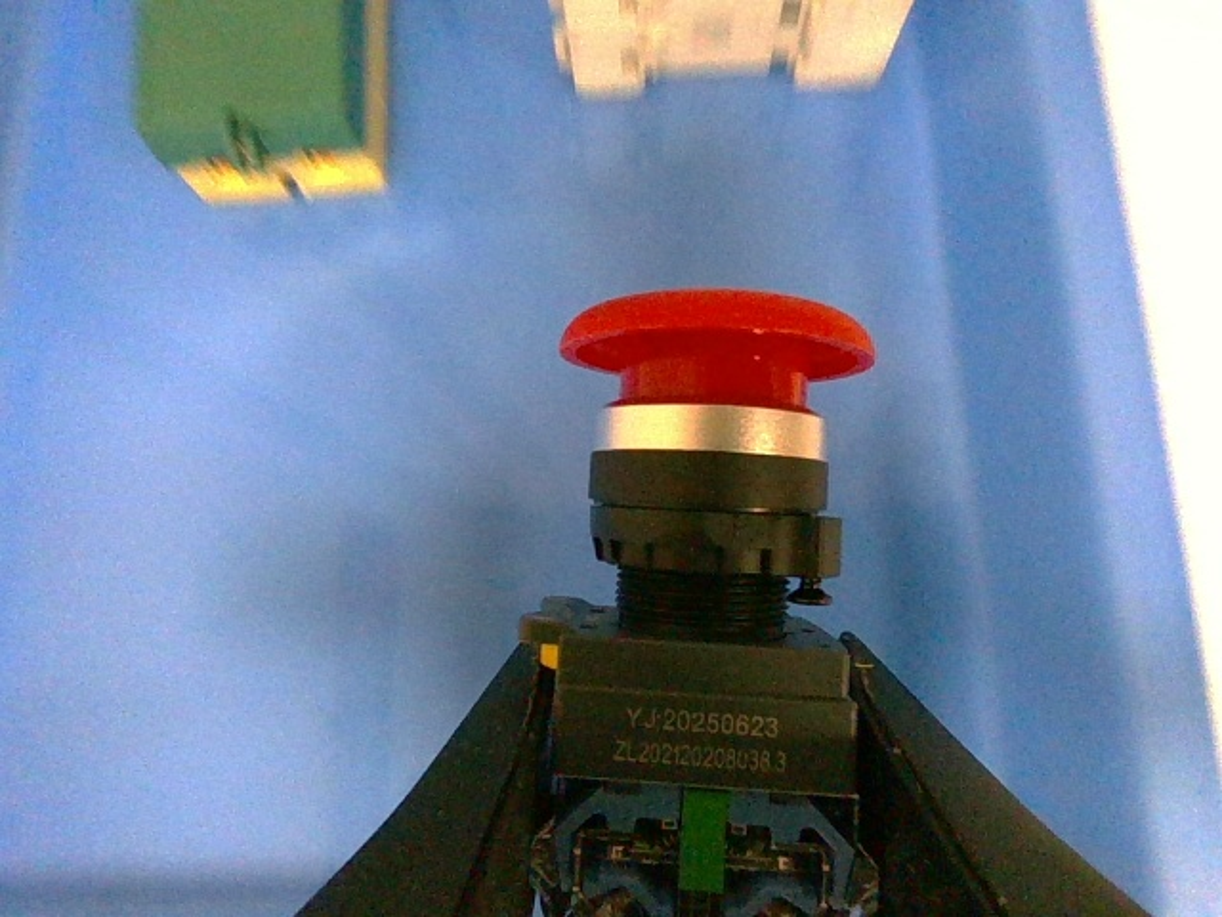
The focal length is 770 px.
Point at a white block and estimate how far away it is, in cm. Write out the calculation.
Position in the image: (726, 39)
Opposite edges: (556, 48), (892, 48)
Span in the image = 892 - 556 = 336 px
Real span: about 7.7 cm
Depth = focal length * real span / span in the image = 770 * 7.7 / 336 = 17.6 cm
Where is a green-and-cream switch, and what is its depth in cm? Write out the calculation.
Position in the image: (258, 94)
Opposite edges: (134, 102), (388, 102)
Span in the image = 388 - 134 = 254 px
Real span: about 5.3 cm
Depth = focal length * real span / span in the image = 770 * 5.3 / 254 = 16.1 cm
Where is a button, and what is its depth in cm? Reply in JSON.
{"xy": [716, 440], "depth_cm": 8.1}
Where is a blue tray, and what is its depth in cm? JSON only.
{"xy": [287, 476], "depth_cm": 17.0}
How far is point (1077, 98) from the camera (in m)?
0.14
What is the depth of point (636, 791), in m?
0.08
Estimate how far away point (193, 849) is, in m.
0.15
